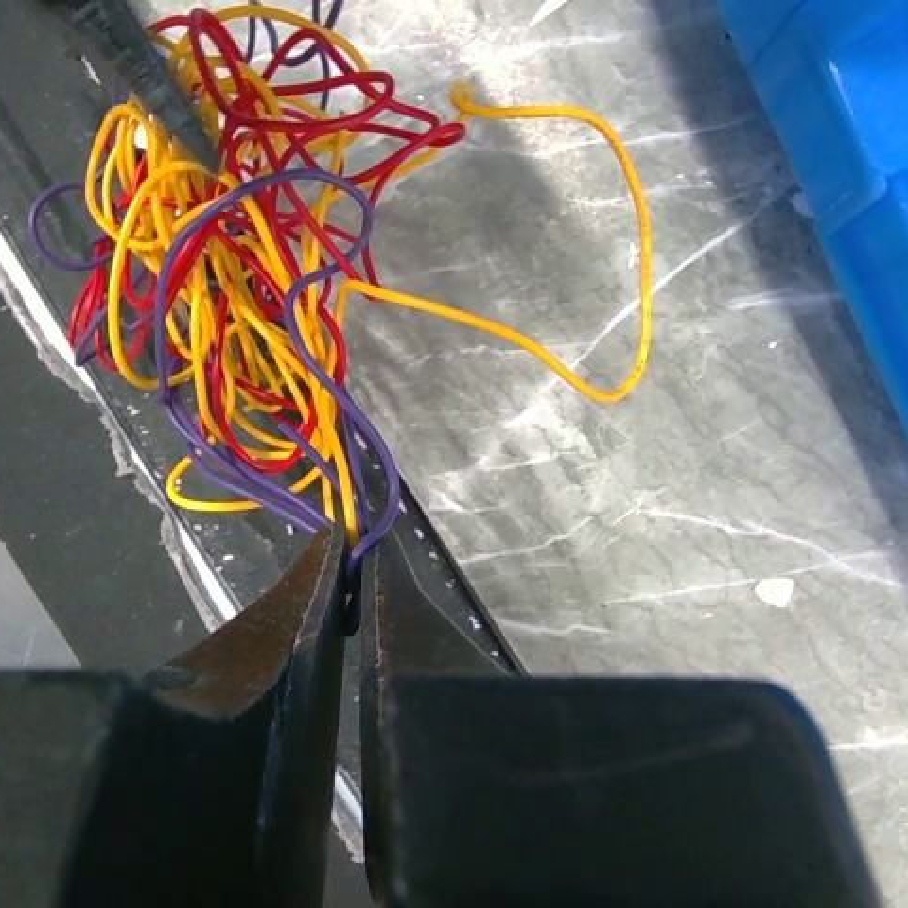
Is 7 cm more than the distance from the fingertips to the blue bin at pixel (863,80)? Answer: No
